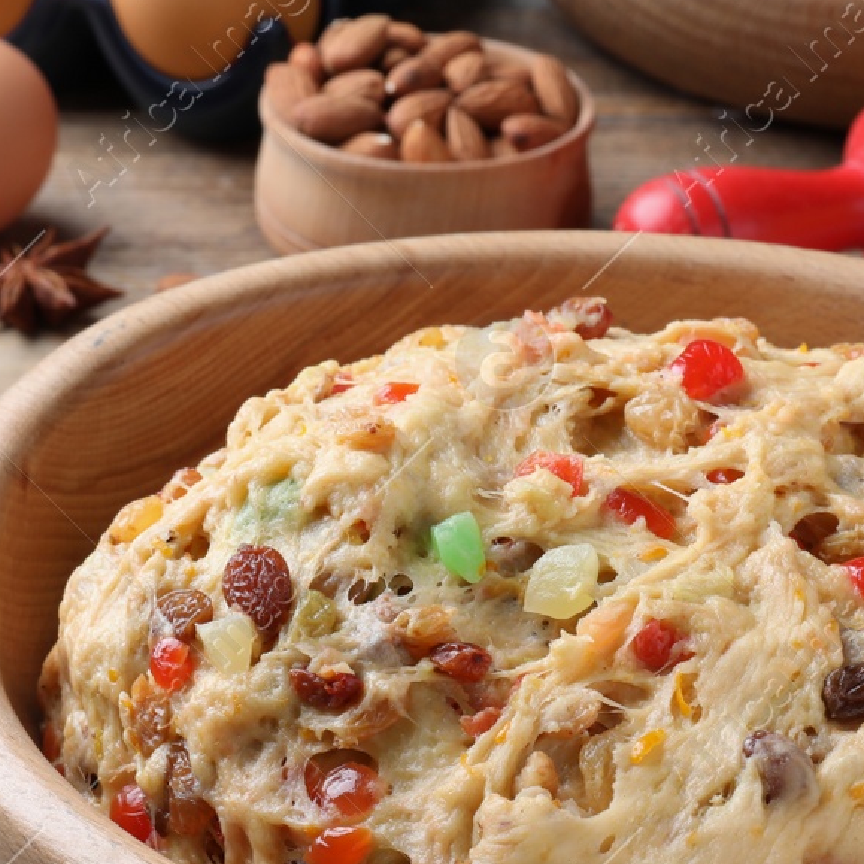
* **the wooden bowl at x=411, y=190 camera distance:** 71 centimeters
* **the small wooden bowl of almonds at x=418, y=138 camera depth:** 71 centimeters
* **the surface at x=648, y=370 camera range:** 53 centimeters
